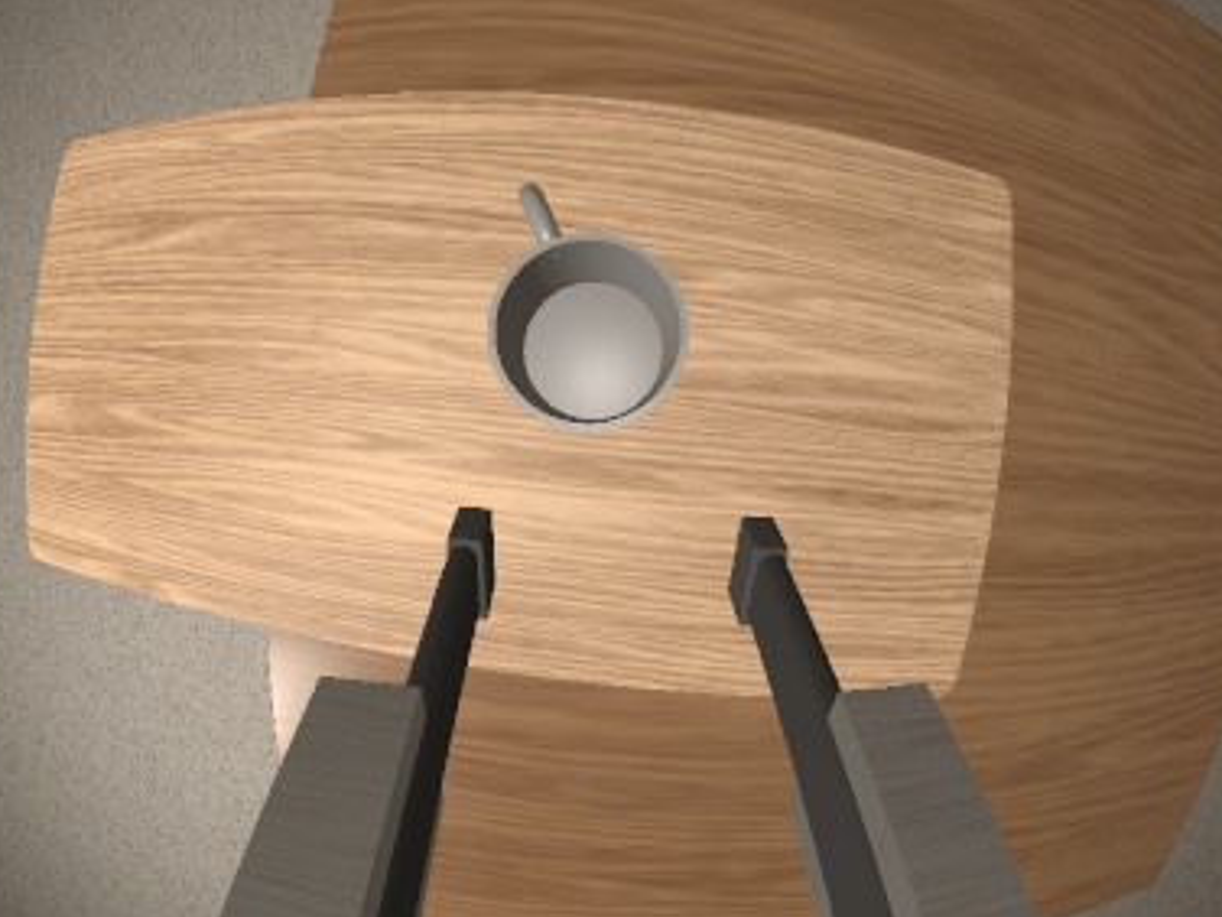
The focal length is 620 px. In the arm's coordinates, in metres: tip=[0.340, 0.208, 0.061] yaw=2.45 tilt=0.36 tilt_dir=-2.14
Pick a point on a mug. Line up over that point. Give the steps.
Mug: pixel (586, 326)
Going straight down, the gripper lands at: (612, 479)
Offset right in the image ≈ -0.016 m
Offset up in the image ≈ 0.074 m
Image right, in the arm's axes = (cos(yaw), sin(yaw)) = (cos(2.45), sin(2.45)) = (-0.770, 0.638)
Image up, in the arm's axes = (-sin(yaw), cos(yaw)) = (-0.638, -0.770)
Move = offset right · image right + offset up · image up = -0.016 · (-0.770, 0.638) + 0.074 · (-0.638, -0.770) = (-0.035, -0.067) m
Target = tip + move = (0.340, 0.208) + (-0.035, -0.067) = (0.305, 0.141) m
Distance to move = √((-0.035)² + (-0.067)²) = 0.076 m
Lined up to begin with (within 0.02 m)? 0.076 ≥ 0.02, so no
